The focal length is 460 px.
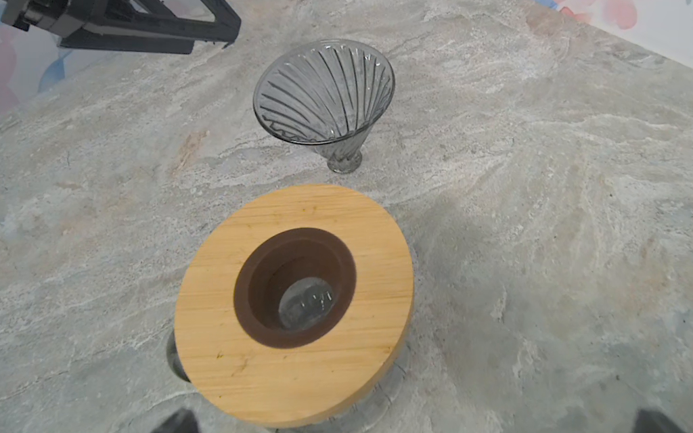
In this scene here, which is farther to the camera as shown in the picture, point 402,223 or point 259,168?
point 259,168

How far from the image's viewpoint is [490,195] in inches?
14.67

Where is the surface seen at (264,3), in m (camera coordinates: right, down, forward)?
(-0.100, -0.255, 0.581)

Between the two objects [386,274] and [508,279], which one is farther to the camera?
[508,279]

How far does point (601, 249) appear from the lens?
32.8cm

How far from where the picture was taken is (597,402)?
278 millimetres

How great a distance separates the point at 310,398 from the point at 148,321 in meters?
0.204

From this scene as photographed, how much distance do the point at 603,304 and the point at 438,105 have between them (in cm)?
22.9

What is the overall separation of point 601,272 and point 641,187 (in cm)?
8.9

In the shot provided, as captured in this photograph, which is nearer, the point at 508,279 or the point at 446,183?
the point at 508,279

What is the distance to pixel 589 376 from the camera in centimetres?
28.7

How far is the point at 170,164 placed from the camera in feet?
1.492

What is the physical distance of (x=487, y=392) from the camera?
29.6cm

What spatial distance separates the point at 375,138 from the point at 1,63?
0.449 m

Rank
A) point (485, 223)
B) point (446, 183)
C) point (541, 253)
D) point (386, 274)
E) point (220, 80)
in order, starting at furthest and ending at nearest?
point (220, 80)
point (446, 183)
point (485, 223)
point (541, 253)
point (386, 274)

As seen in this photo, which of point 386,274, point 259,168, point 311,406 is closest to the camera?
point 311,406

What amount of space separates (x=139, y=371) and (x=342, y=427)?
0.151 metres

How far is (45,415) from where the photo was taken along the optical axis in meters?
0.349

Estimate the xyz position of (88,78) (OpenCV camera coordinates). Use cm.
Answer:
(-28.0, -14.7, 54.6)

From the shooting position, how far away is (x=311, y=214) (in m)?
0.261

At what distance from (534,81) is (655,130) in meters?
0.122

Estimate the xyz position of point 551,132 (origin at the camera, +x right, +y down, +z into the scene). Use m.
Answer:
(0.190, -0.073, 0.395)

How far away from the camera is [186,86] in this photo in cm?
51.2
